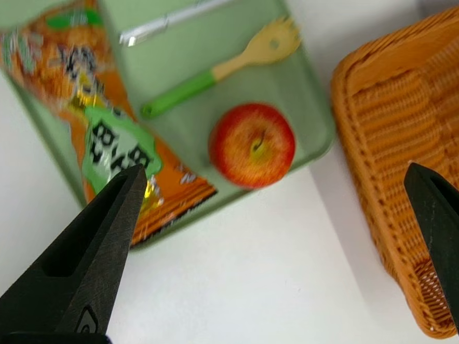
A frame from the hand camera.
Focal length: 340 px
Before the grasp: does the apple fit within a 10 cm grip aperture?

yes

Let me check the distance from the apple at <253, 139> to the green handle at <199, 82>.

~9.0 cm

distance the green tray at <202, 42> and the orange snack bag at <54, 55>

~13.6 cm

